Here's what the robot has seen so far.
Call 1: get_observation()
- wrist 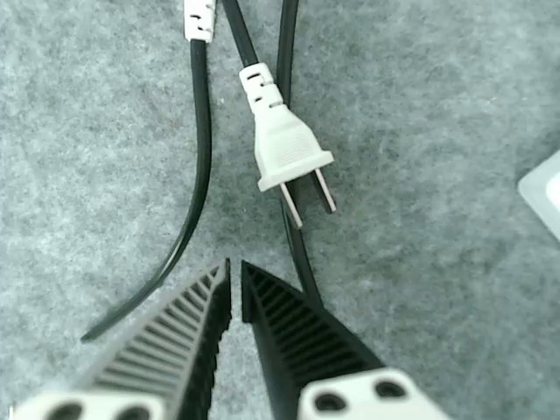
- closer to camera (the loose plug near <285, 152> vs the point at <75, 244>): the loose plug near <285, 152>
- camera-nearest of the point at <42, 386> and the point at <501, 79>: the point at <501, 79>
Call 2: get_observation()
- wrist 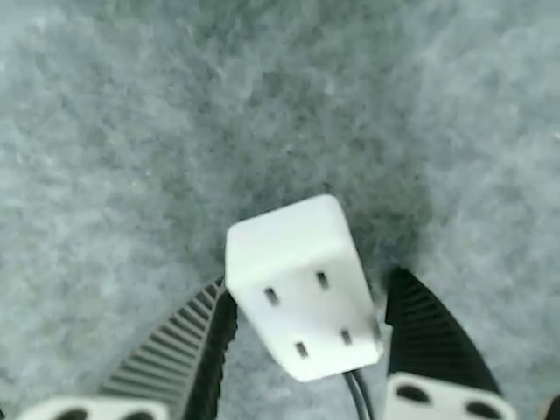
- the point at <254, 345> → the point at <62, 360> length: 5.6 cm
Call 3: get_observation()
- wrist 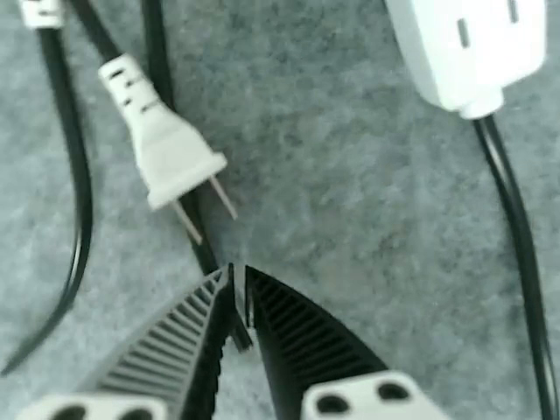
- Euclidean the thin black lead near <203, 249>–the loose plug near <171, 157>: 2.9 cm
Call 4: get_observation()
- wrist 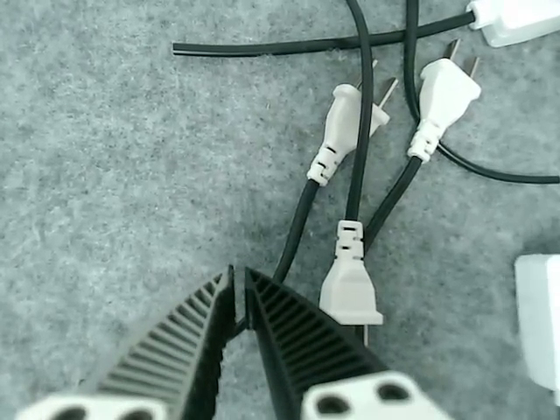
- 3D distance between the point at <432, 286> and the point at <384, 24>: 9.6 cm
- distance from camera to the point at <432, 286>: 14.1 cm
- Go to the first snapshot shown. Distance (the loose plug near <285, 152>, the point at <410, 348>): 6.9 cm
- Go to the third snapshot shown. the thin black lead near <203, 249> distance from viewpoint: 11.0 cm
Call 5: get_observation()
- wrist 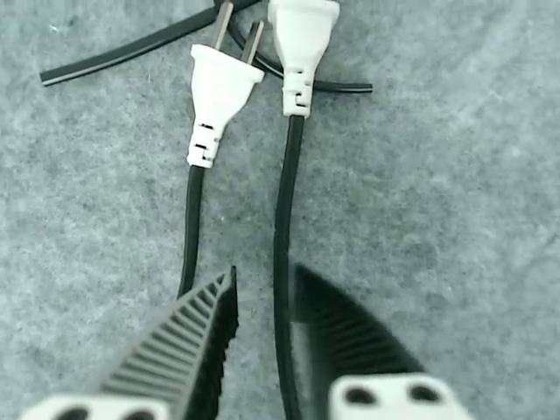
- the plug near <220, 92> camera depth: 11.3 cm
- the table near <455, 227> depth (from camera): 12.5 cm
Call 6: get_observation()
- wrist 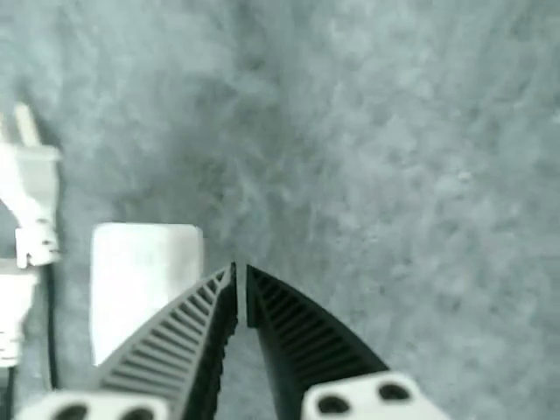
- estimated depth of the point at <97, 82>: 12.1 cm
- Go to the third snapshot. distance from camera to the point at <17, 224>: 11.2 cm
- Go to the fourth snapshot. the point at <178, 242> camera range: 13.5 cm
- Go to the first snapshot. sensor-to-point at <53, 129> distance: 12.4 cm
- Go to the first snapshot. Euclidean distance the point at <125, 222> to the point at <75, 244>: 1.8 cm
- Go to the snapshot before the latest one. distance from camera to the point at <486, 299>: 12.7 cm
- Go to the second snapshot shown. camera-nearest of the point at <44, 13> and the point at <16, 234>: the point at <44, 13>
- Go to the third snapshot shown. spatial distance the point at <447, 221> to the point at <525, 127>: 3.0 cm
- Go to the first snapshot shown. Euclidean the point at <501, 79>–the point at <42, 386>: 17.0 cm
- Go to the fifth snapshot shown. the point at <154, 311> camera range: 12.4 cm
